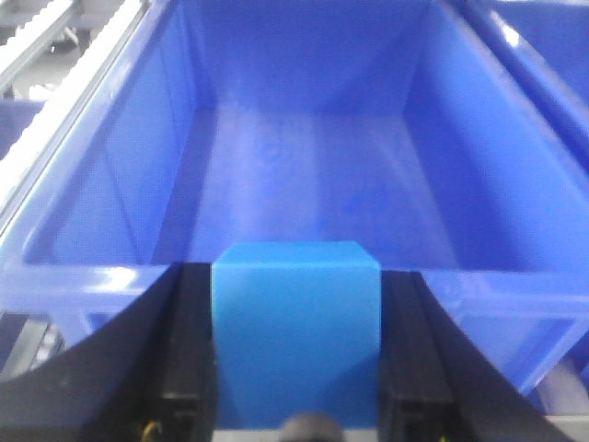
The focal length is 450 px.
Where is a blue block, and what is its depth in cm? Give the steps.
Pixel: (297, 304)
Endpoints: (296, 242), (296, 412)
Span in the image = 412 - 242 = 170 px
Actual span ~ 3.7 cm
Depth = focal length * actual span / span in the image = 450 * 3.7 / 170 = 9.8 cm
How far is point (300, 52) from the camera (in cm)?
61.5
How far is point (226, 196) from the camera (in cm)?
52.9
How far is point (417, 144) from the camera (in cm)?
61.5
